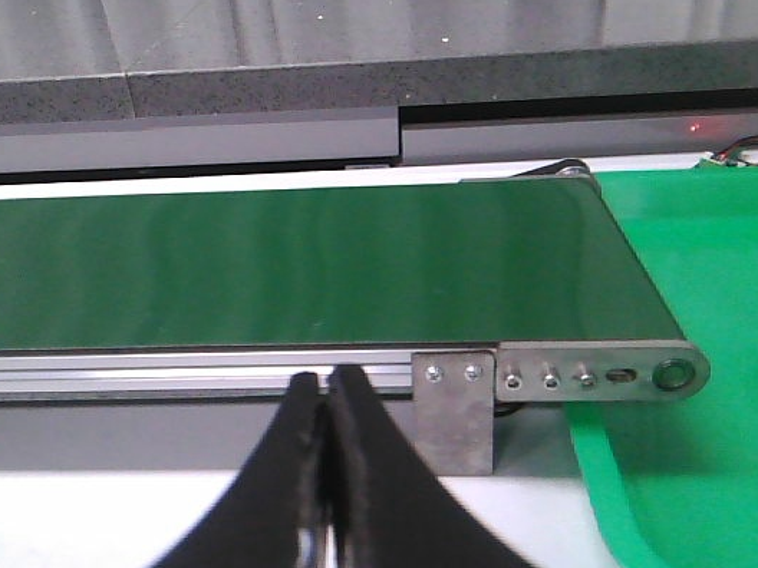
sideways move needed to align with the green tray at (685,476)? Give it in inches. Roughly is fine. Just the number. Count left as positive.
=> -6
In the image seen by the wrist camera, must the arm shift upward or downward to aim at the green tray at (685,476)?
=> down
